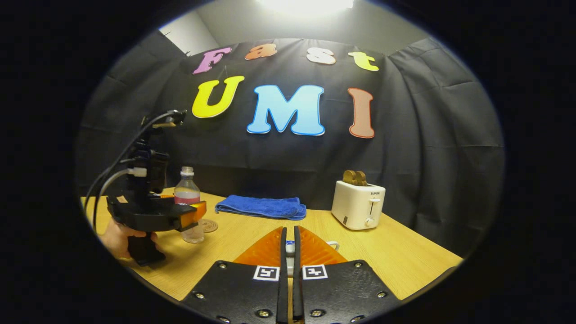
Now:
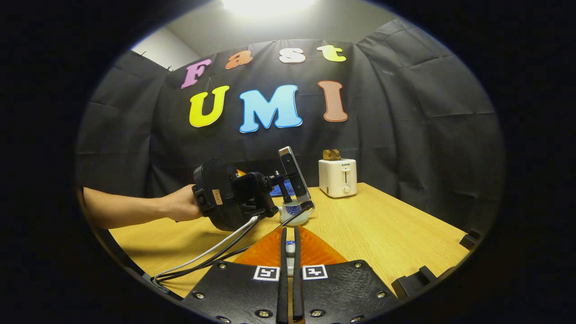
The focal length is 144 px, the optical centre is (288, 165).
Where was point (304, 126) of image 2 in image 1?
[325, 137]
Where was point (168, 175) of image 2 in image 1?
[159, 168]
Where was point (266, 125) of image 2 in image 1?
[280, 128]
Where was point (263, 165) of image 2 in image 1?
[268, 177]
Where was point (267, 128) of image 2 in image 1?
[281, 131]
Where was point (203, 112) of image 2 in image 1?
[209, 102]
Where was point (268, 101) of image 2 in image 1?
[287, 100]
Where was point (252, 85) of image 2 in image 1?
[271, 80]
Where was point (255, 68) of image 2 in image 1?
[278, 62]
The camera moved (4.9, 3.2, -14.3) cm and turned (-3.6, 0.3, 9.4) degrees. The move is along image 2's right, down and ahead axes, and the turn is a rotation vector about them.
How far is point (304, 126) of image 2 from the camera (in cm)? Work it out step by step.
In image 1: (325, 137)
Lens distortion: too large to triangulate
Depth by eye ≈ 75.4 cm
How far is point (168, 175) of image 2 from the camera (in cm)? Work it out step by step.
In image 1: (159, 168)
Lens distortion: too large to triangulate
Depth by eye ≈ 76.8 cm
